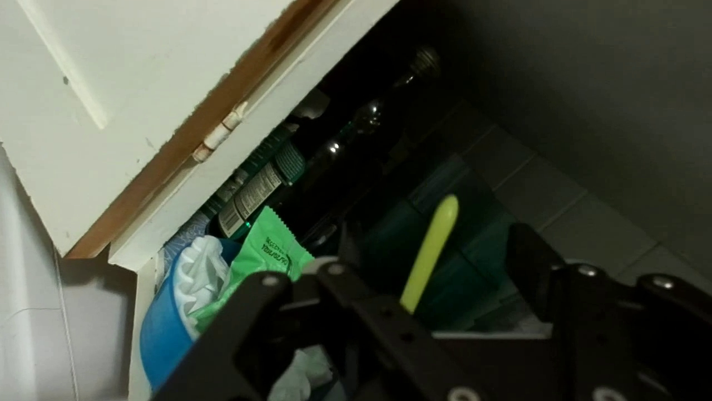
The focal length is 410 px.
the surface at (62, 72) depth (from camera):
270 millimetres.
range the surface at (621, 180) to the surface at (62, 72):
407 millimetres.
camera-to-surface at (476, 89) distance:
455 millimetres.
depth reading for the surface at (621, 180):
315 millimetres.
the surface at (634, 77) observed depth:
200 millimetres.
the surface at (287, 30) range from camera:
231 millimetres.
